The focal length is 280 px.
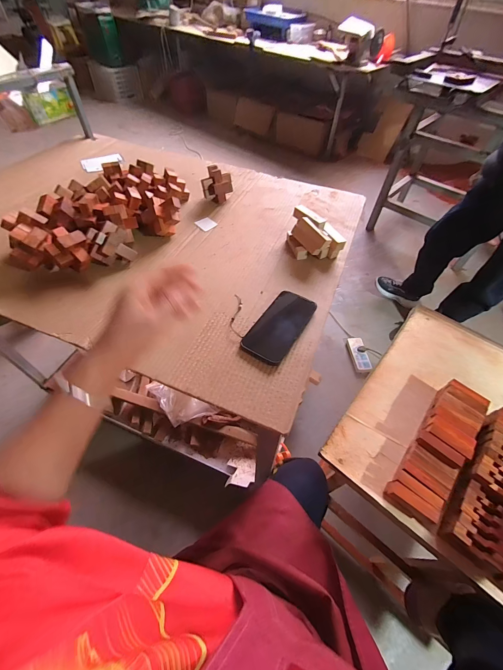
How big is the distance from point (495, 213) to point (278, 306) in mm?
966

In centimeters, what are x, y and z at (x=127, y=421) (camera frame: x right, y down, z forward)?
(-46.8, 32.4, 106.1)

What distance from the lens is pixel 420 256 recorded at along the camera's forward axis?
138.8 cm

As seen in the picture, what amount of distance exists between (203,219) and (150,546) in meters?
1.01

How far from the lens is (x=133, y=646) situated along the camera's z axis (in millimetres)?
181

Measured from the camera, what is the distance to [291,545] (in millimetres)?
525

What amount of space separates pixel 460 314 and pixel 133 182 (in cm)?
142.2

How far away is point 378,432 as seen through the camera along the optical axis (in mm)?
621

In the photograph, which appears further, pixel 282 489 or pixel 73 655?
pixel 282 489

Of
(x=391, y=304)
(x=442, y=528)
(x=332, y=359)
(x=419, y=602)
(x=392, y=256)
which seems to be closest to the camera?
(x=442, y=528)

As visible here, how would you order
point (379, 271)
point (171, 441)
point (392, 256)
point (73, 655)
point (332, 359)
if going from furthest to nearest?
1. point (392, 256)
2. point (379, 271)
3. point (332, 359)
4. point (171, 441)
5. point (73, 655)

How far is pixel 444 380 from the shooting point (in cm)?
70.9

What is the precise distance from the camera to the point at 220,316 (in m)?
0.53

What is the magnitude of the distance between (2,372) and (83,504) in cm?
68.0

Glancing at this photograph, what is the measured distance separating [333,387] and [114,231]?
1109 mm

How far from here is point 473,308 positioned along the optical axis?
4.064ft

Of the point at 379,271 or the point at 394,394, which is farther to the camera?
the point at 379,271

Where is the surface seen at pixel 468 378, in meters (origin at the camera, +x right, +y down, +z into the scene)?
(0.553, 0.110, 0.725)

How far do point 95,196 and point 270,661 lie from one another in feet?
2.57

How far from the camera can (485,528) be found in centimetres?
49.7

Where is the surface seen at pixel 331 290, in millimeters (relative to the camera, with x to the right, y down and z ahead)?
(166, -93, 584)

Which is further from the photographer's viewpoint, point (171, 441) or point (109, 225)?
point (171, 441)

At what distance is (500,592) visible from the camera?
478 mm
